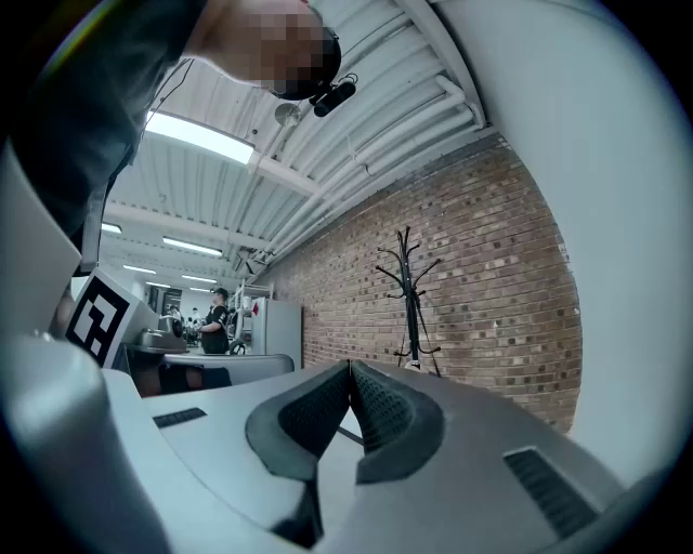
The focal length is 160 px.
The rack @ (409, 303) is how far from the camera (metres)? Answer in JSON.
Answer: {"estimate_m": 0.856}
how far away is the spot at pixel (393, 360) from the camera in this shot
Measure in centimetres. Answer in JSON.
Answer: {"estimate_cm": 117.7}
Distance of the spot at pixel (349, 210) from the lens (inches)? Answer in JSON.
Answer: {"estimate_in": 75.3}
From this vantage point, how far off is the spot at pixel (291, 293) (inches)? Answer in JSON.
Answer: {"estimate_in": 102.7}
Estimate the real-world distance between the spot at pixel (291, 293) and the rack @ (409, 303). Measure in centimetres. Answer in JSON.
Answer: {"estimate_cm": 218.2}
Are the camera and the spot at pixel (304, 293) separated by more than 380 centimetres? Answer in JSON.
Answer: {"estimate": false}
